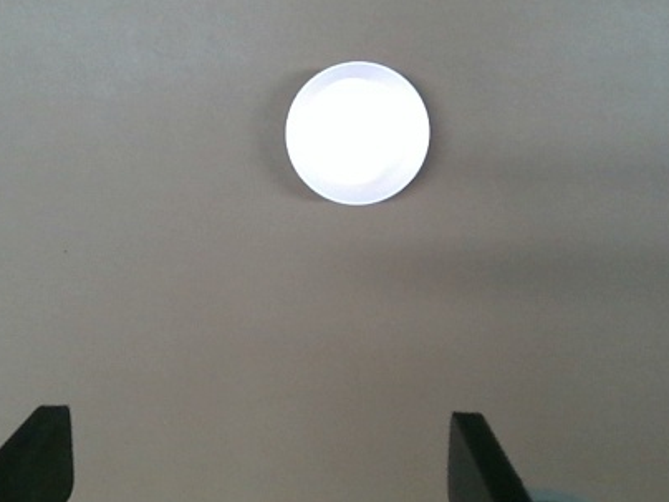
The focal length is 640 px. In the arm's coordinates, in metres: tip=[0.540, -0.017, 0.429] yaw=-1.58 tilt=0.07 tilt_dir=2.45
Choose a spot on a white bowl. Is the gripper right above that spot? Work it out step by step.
White bowl: at (358, 133)
Where the gripper would land: (311, 206)
Gap right in the picture ~ 0.043 m
Gap up in the picture ~ 0.066 m
Picture right, in the arm's axes = (cos(yaw), sin(yaw)) = (cos(-1.58), sin(-1.58)) = (-0.009, -1.000)
Picture up, in the arm's axes = (-sin(yaw), cos(yaw)) = (1.000, -0.009)
Move = gap right * picture right + gap up * picture up = 0.043 * (-0.009, -1.000) + 0.066 * (1.000, -0.009) = (0.066, -0.044) m
New position = tip + move = (0.540, -0.017) + (0.066, -0.044) = (0.606, -0.061) m
Distance to move = sqrt(0.066**2 + (-0.044)**2) = 0.079 m
Lined up (within 0.02 m)? 0.079 >= 0.02, so no
